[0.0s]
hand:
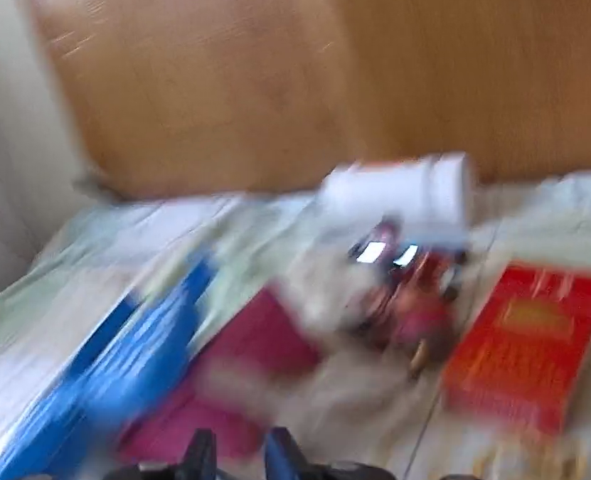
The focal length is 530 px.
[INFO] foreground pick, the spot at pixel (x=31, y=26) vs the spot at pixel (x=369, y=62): The spot at pixel (x=369, y=62).
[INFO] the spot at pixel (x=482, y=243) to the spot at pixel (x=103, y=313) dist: 29.3 centimeters.
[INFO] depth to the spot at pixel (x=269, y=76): 42.9 centimeters.
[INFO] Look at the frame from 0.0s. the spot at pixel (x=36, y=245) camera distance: 72.1 centimeters.
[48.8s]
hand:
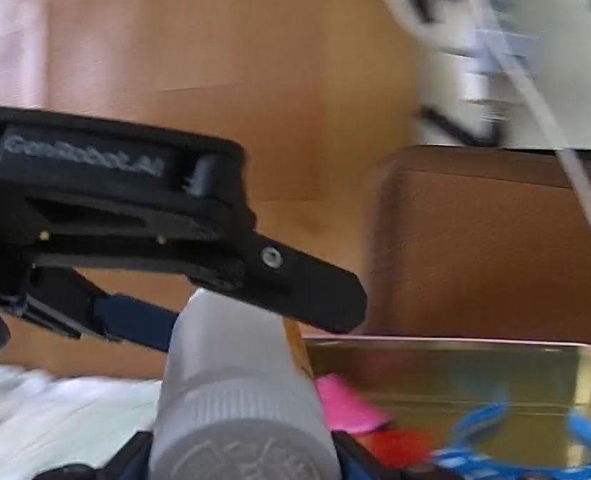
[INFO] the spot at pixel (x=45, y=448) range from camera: 37.1 centimeters.
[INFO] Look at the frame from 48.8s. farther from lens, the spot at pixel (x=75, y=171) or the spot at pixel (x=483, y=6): The spot at pixel (x=483, y=6).
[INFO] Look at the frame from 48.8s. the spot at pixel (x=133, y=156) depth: 10.4 centimeters.
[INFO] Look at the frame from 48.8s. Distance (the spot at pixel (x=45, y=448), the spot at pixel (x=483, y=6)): 56.7 centimeters.
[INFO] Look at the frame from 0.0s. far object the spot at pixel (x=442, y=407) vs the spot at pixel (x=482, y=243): The spot at pixel (x=482, y=243).
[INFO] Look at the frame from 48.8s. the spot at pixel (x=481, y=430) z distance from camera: 41.5 centimeters.
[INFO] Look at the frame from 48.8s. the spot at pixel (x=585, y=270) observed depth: 48.2 centimeters.
